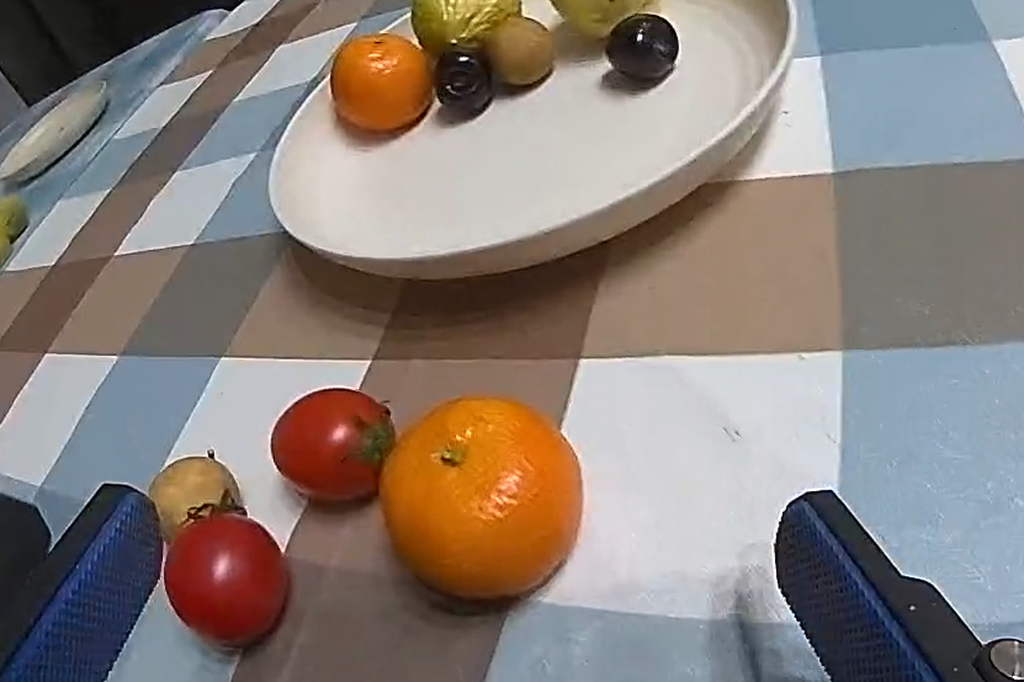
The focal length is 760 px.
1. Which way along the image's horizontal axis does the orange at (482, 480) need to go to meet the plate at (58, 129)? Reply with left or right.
Left.
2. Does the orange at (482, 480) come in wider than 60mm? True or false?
False.
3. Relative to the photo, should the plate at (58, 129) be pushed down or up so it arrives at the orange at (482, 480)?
Down.
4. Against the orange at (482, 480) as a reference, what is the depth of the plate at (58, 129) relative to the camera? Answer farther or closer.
Farther.
